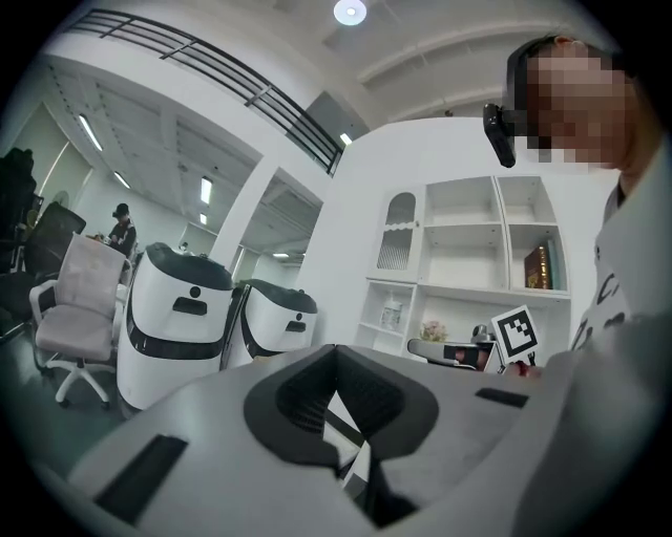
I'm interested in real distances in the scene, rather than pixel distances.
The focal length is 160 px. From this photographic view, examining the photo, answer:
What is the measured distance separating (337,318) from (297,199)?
2.21 meters

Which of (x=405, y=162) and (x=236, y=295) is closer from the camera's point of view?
(x=236, y=295)

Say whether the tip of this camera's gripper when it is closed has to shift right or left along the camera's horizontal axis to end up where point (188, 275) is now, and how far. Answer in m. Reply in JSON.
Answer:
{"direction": "left", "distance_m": 0.679}

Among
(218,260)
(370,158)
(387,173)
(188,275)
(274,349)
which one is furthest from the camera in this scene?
(370,158)

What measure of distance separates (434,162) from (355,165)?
1.17 meters

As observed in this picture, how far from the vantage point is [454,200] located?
2.865ft

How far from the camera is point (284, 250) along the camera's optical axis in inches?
223.96

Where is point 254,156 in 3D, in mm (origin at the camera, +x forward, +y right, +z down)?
(1512, -934, -1311)

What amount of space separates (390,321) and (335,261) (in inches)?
35.00

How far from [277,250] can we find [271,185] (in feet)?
12.80

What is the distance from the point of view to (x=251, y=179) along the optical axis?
4.694 feet

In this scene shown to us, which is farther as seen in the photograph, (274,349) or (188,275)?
(274,349)

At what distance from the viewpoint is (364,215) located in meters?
1.49

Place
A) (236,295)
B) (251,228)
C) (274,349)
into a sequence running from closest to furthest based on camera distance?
(274,349)
(236,295)
(251,228)

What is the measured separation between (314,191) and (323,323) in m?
1.70

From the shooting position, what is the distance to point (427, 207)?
861 millimetres

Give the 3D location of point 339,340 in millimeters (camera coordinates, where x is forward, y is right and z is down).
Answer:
(1185, 38, 564)

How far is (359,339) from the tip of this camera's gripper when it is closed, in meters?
0.84

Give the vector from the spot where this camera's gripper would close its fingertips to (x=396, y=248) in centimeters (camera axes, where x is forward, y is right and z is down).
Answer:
(73.3, 33.3, -16.9)

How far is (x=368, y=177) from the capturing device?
1.68 metres

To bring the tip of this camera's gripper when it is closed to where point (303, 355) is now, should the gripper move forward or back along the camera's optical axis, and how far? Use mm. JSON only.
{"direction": "back", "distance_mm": 18}

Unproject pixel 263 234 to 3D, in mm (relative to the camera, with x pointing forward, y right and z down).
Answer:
(4750, -2283, -1099)

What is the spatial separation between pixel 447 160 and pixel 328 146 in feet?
6.91

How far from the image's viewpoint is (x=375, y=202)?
1454 mm

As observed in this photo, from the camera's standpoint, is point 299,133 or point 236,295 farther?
point 299,133

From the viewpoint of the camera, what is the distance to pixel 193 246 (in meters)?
4.69

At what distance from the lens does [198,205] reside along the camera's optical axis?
3.40 m
